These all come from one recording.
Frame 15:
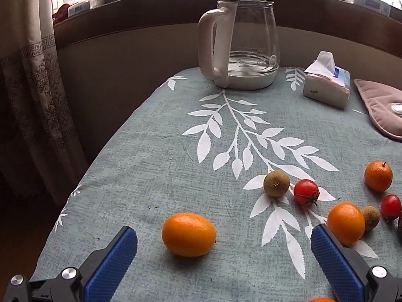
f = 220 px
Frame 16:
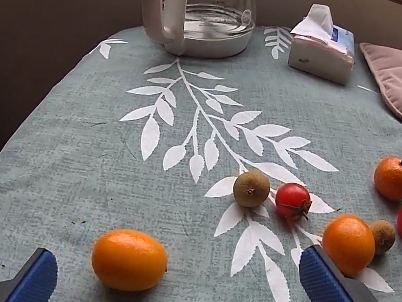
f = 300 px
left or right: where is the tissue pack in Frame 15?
right
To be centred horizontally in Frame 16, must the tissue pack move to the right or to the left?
left
